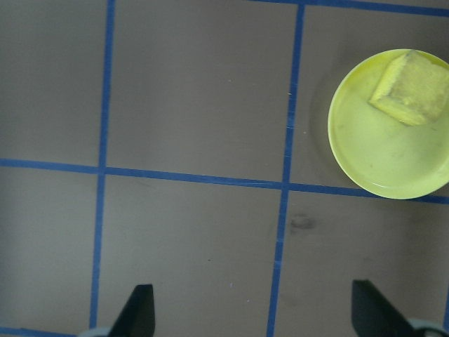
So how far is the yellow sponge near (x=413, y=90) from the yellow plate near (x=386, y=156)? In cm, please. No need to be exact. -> 9
